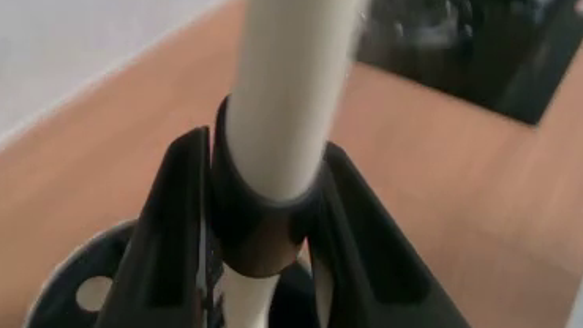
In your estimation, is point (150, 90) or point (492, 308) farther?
point (150, 90)

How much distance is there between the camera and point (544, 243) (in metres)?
0.52

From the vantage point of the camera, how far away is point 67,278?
239 millimetres

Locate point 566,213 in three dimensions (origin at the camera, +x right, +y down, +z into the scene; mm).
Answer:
(265, 49, 546)

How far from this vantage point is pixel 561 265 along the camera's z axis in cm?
50.1

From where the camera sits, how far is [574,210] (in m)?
0.55

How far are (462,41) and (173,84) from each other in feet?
1.32

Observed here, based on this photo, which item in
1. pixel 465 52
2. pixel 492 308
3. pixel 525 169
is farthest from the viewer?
pixel 465 52

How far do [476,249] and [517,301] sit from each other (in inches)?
2.24

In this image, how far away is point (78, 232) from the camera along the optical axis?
0.49 metres

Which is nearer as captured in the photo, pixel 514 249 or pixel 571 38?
pixel 514 249

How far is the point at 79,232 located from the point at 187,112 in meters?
0.22

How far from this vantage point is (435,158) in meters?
0.59

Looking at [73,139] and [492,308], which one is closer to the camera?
[492,308]

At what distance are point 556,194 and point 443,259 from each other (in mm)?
156

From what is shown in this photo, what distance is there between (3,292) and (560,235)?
1.708 feet

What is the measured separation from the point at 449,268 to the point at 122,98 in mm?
435

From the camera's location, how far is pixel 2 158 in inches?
21.71

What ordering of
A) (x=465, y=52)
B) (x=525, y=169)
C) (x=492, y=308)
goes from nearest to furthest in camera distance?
(x=492, y=308) → (x=525, y=169) → (x=465, y=52)

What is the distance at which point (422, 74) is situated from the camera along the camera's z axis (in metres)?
0.70

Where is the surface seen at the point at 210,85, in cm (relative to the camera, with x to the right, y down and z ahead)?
(-10.9, -10.4, 68.3)

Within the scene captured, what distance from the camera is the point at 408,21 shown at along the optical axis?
0.80 m

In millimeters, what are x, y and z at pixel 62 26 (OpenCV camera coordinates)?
(-278, -168, 599)
